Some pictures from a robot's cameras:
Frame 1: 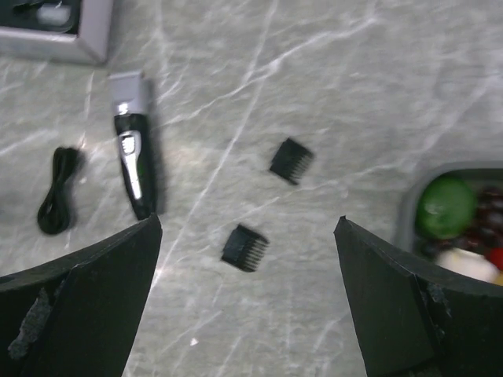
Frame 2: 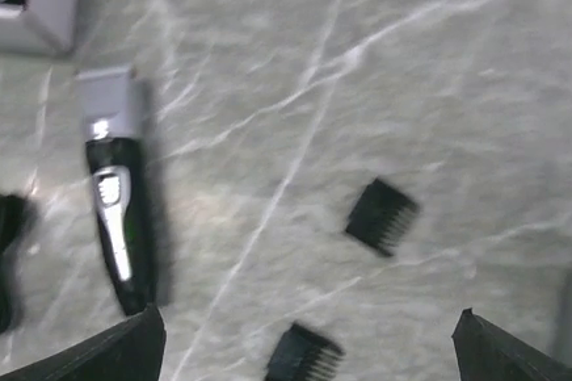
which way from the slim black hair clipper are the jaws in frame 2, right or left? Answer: right
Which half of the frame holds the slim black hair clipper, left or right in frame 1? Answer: left
